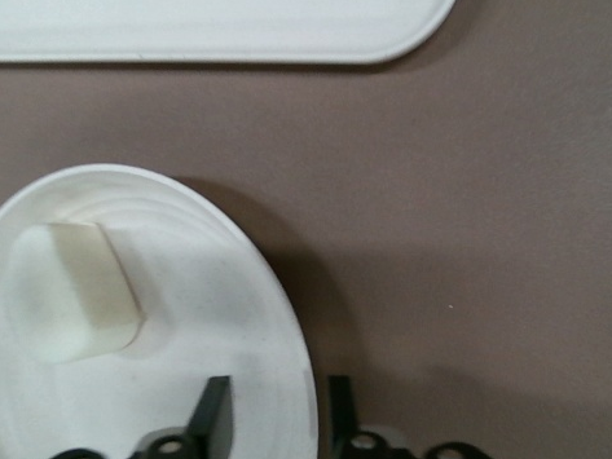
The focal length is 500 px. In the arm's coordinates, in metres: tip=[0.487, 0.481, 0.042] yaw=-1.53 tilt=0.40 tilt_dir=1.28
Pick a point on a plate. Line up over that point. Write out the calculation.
Plate: at (214, 304)
Going straight down, the gripper lands at: (300, 386)
Error right in the image ≈ -0.040 m
Error up in the image ≈ 0.028 m
Image right, in the arm's axes = (cos(yaw), sin(yaw)) = (cos(-1.53), sin(-1.53)) = (0.041, -0.999)
Image up, in the arm's axes = (-sin(yaw), cos(yaw)) = (0.999, 0.041)
Move = error right × image right + error up × image up = -0.040 × (0.041, -0.999) + 0.028 × (0.999, 0.041) = (0.026, 0.041) m
Goal = tip + move = (0.487, 0.481) + (0.026, 0.041) = (0.513, 0.522) m
Distance to move = √(0.026² + 0.041²) = 0.049 m
Lined up to begin with (within 0.02 m)? 0.049 ≥ 0.02, so no
